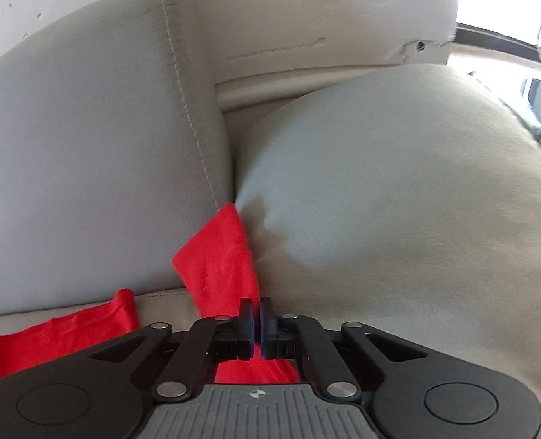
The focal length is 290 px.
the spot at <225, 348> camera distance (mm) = 95
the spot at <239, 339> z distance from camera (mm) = 97
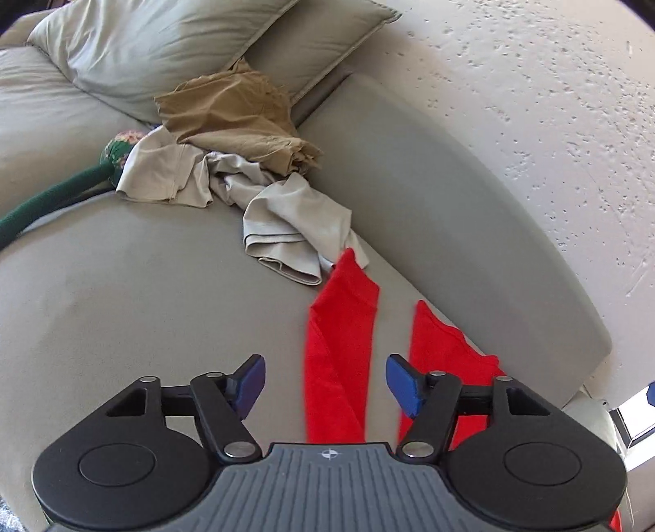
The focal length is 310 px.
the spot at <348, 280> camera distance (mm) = 383
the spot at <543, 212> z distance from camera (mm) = 544
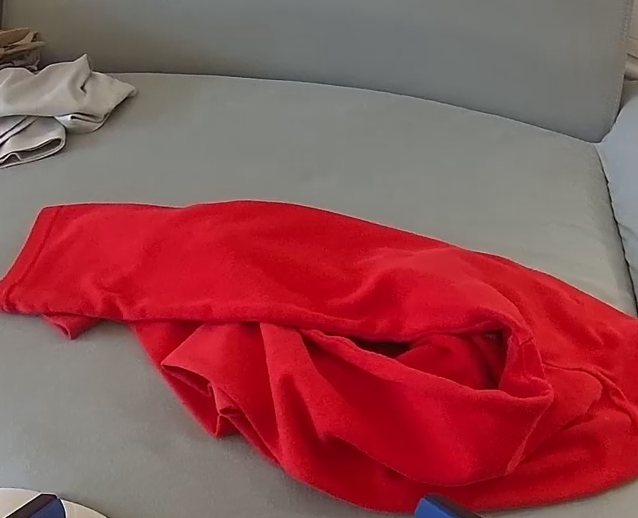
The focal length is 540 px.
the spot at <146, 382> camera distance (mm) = 298
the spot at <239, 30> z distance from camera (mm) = 640
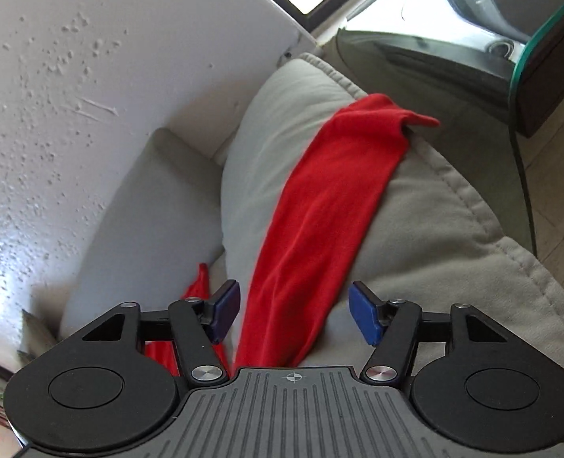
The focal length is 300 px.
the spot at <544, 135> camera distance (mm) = 461
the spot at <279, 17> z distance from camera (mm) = 478
